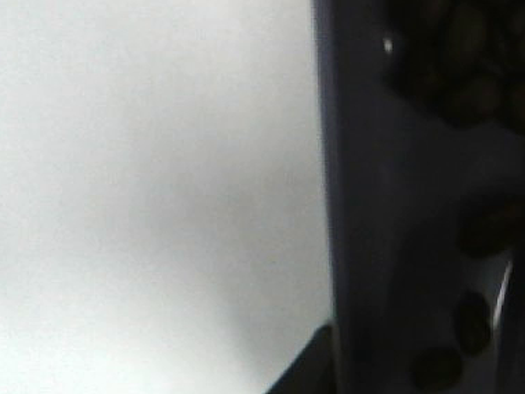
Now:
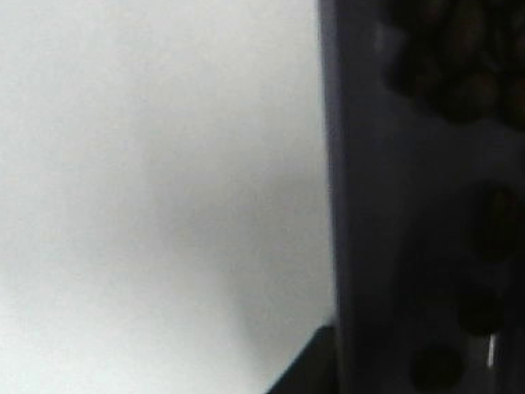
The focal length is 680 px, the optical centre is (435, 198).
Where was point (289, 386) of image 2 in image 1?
on the gripper
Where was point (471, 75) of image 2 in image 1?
moved
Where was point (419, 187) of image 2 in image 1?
moved
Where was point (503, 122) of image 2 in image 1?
moved
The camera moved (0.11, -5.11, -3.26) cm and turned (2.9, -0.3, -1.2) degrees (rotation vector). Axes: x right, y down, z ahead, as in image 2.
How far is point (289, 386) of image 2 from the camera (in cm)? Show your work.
In image 1: it moves with the camera, so can't triangulate
Depth by eye ≈ 9.4 cm
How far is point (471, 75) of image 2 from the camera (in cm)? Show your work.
In image 1: it moved, so can't triangulate
Depth by eye ≈ 10.1 cm
